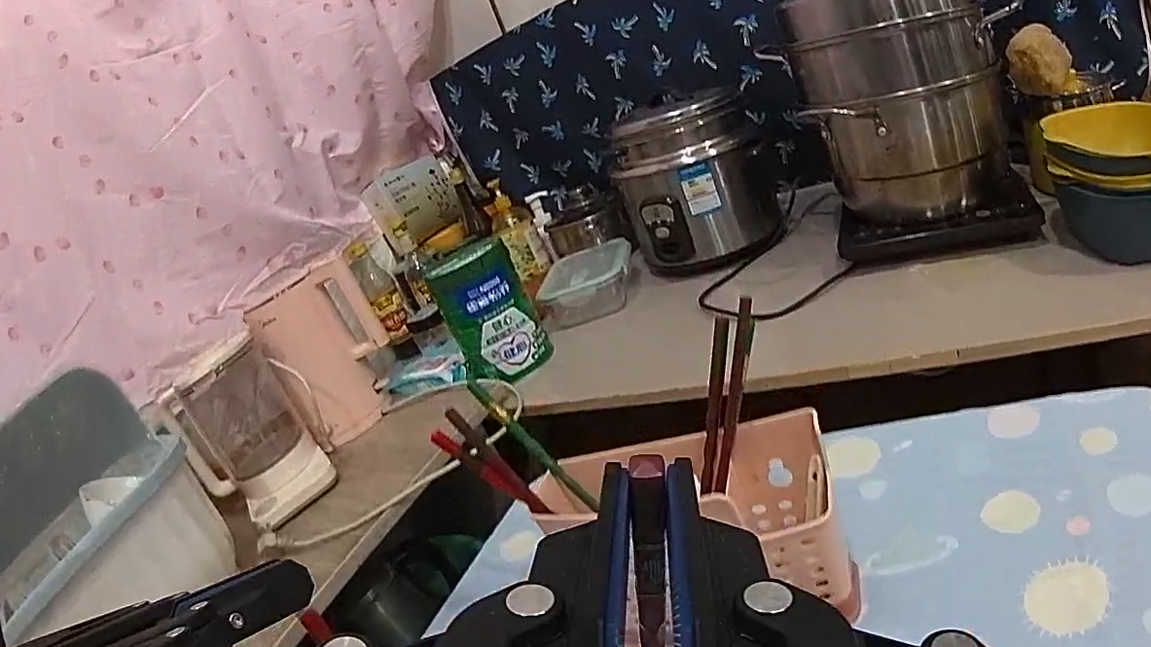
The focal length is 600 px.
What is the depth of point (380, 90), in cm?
109.6
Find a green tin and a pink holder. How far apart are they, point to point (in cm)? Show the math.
Green tin: at (491, 318), depth ≈ 80.0 cm
Pink holder: at (805, 552), depth ≈ 33.6 cm
Offset across the image ≈ 34.2 cm
Depth offset = 80.0 − 33.6 = 46.4 cm
Total distance = √(offset across the image² + depth offset²) = √(34.2² + 46.4²) = 57.6 cm
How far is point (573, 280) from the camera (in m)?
0.93
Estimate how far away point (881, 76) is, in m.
0.63
